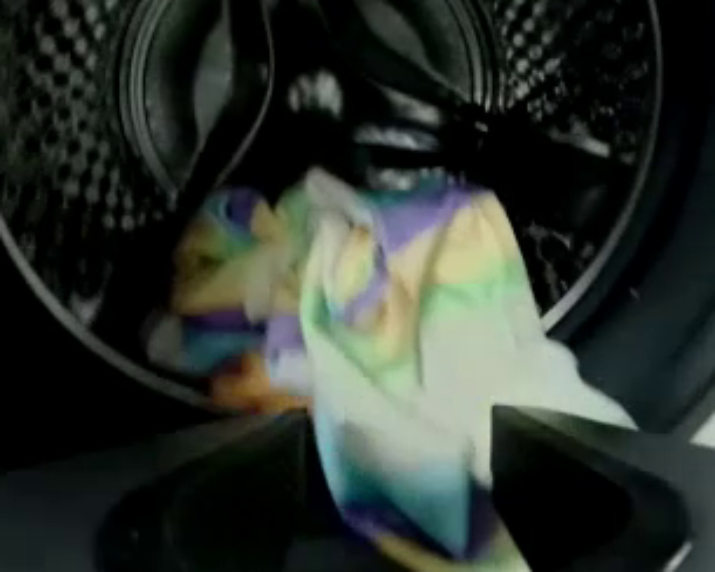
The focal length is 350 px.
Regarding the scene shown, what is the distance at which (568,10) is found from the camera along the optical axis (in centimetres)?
24.6

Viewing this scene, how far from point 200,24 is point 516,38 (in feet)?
1.302

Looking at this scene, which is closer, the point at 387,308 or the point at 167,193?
the point at 387,308

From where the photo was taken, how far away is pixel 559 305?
21.2 cm

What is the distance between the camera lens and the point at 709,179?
119mm

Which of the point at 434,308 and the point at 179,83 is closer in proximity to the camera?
the point at 434,308

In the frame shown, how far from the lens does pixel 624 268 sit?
177 mm

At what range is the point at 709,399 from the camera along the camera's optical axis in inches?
6.29

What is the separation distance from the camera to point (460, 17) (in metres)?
0.390

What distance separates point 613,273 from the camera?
18.4 cm

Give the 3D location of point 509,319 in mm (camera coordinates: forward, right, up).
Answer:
(143, 65, -16)

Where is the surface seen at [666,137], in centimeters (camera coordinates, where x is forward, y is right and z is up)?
(14.1, 17.2, 8.1)

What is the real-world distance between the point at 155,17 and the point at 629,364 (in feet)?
1.836

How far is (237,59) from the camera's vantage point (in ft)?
1.254

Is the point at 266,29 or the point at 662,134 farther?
the point at 266,29

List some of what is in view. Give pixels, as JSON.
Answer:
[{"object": "rainbow cloth", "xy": [371, 312]}]

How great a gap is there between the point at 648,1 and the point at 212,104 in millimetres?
458

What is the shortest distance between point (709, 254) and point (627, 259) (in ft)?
0.177
